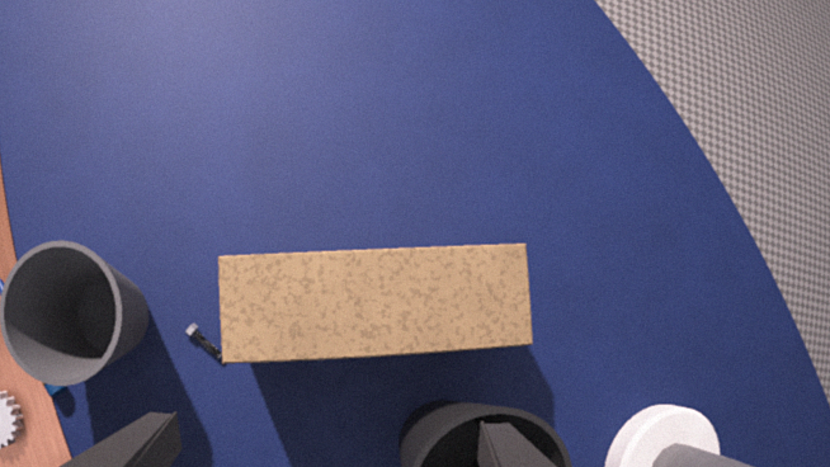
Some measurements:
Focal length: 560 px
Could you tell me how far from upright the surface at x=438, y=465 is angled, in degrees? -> 90°
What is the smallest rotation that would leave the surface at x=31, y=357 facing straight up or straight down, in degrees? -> 81°
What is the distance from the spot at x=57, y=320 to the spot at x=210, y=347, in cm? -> 9.5 centimetres
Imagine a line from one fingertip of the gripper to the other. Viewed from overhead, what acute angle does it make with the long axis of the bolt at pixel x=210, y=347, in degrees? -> 39°
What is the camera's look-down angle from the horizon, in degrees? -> 77°
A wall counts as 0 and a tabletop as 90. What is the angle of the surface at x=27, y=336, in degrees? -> 8°
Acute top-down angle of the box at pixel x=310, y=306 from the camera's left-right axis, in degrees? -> 4°
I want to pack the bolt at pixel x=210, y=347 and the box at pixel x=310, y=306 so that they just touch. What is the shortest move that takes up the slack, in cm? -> 1.3 centimetres
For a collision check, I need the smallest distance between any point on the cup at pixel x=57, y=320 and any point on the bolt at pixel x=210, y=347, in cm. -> 2.5 centimetres
